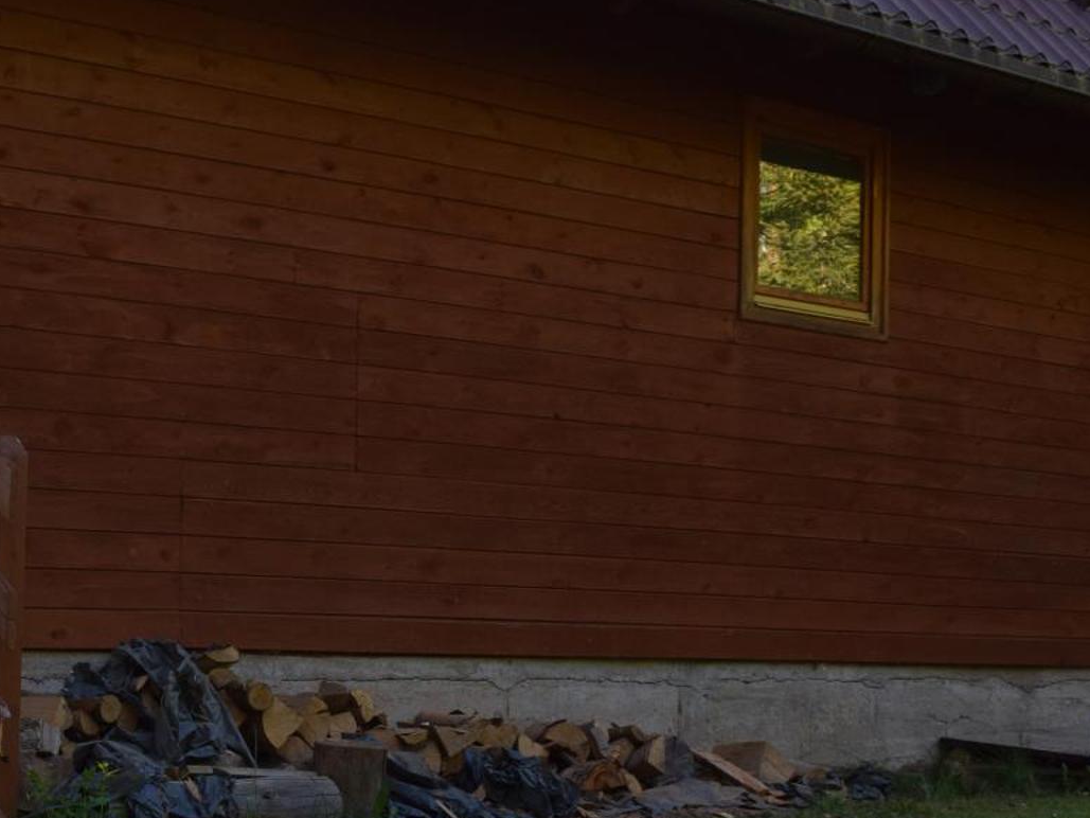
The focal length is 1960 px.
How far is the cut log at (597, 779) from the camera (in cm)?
952.3
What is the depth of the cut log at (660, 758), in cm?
986.7
